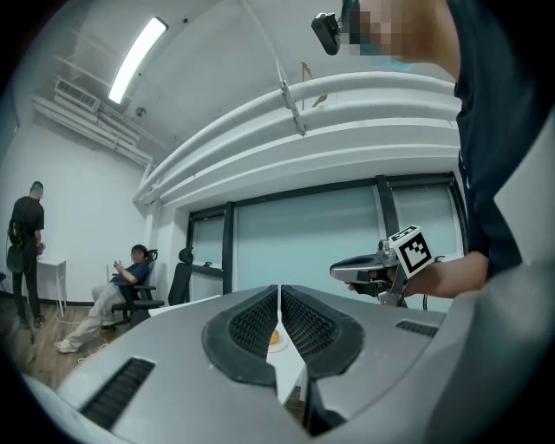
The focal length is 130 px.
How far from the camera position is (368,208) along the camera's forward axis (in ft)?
3.550

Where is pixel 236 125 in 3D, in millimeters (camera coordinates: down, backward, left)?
(-672, -769, 289)

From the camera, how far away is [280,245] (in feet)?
4.484

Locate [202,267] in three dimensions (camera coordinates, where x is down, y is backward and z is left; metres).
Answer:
(0.666, -1.678, 1.085)

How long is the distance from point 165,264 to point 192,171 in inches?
61.70

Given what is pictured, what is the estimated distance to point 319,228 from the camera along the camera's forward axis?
1236mm

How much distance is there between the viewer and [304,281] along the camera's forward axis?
1.195 meters

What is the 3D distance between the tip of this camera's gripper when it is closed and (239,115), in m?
0.986

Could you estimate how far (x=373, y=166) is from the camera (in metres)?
0.879

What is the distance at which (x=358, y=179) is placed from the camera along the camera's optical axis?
3.625ft

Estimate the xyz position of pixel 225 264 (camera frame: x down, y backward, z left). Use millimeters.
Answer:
(519, -1487, 630)

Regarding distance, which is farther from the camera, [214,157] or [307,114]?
[214,157]

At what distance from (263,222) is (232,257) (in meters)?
0.591

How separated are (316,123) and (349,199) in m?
0.752

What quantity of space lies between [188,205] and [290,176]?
5.048ft

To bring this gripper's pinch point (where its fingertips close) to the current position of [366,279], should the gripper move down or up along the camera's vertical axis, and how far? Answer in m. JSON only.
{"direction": "down", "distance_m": 0.056}

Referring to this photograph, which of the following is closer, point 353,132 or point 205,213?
point 353,132

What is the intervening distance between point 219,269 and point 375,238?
1.782 metres

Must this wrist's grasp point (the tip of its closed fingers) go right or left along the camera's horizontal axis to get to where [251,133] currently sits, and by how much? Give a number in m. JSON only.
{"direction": "left", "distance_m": 0.205}

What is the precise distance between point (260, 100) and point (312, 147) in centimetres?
56.3

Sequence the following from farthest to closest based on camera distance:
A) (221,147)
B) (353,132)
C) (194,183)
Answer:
(194,183)
(221,147)
(353,132)

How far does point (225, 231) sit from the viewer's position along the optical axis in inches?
61.69

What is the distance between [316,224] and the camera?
4.127 feet

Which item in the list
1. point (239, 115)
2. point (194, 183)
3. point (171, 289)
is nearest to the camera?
point (239, 115)

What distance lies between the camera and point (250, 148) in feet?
3.292

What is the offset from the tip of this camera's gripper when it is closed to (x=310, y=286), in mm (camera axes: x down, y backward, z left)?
(576, -1056, -302)
